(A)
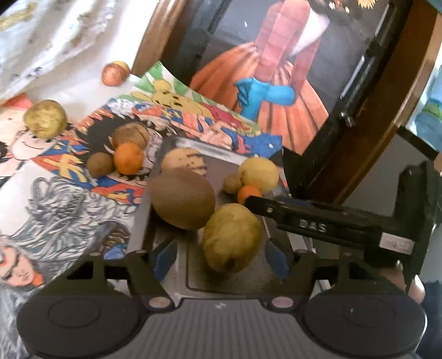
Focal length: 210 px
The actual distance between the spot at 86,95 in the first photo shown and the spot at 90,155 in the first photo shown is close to 22.6 cm.
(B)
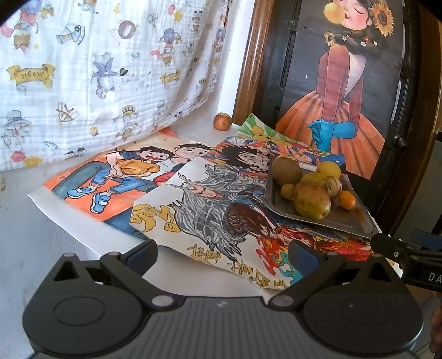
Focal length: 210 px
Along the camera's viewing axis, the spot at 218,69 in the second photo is 67.6 cm out.
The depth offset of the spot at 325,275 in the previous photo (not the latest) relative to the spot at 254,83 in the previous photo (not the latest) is -68.6 cm.
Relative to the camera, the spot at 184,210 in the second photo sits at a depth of 24.0 cm.
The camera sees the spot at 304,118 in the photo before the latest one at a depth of 84.5 cm.
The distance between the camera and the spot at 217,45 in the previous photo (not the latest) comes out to 67.3 cm.
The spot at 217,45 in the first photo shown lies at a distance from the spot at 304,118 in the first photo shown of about 47.9 cm.
